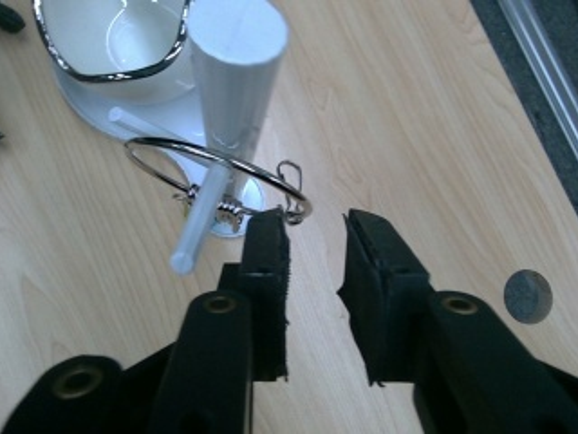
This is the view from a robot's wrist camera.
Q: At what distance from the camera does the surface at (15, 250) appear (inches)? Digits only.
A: 11.8
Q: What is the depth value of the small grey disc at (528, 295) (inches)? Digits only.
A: 14.3
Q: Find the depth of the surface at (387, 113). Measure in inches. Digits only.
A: 14.2
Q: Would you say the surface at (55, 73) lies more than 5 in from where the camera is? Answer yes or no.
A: Yes
